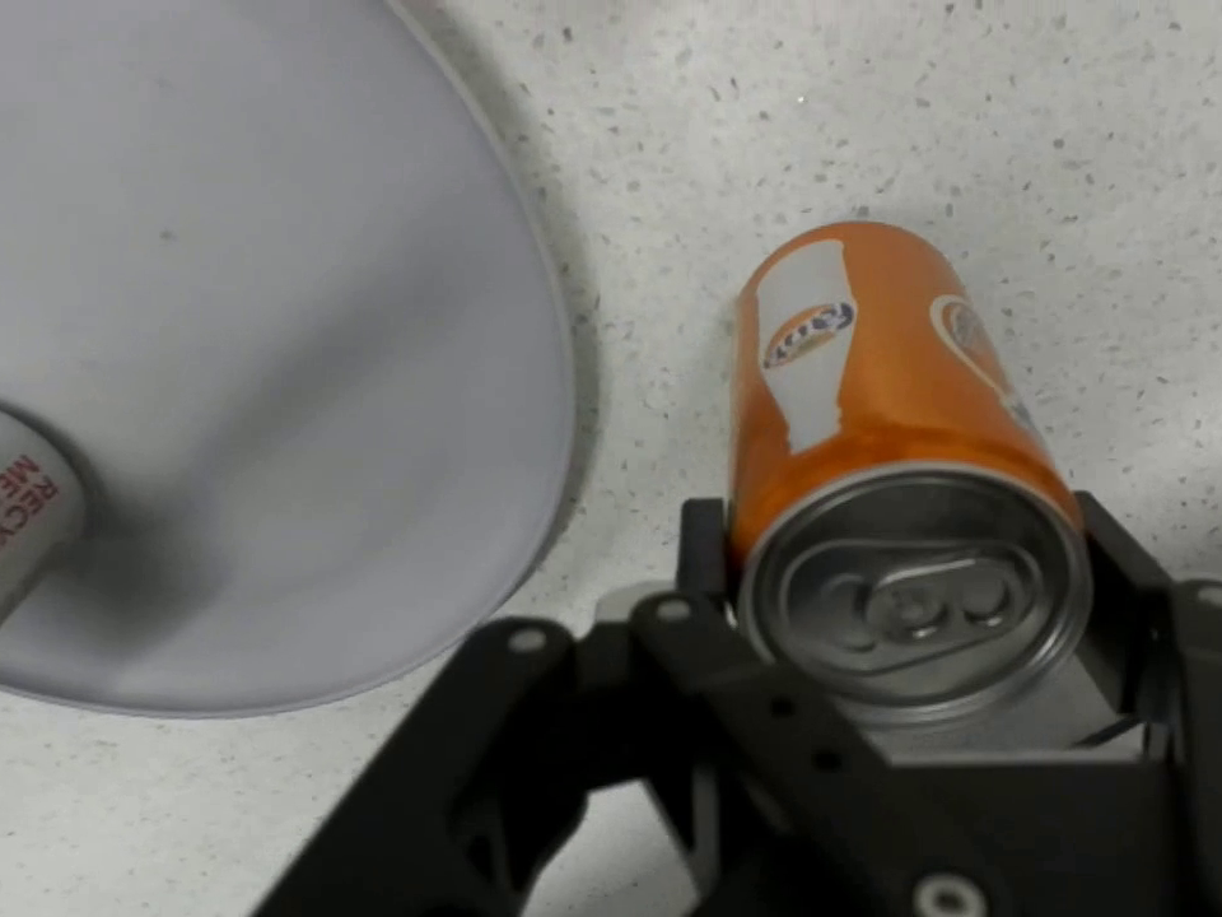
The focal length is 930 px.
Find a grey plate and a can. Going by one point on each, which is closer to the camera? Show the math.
Grey plate: pixel (219, 256), depth ≈ 23.1 cm
Can: pixel (909, 552), depth ≈ 14.6 cm
Depths: 14.6 < 23.1
Closer to the camera: can
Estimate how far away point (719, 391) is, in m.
0.259
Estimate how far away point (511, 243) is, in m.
0.224
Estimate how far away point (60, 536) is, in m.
0.256
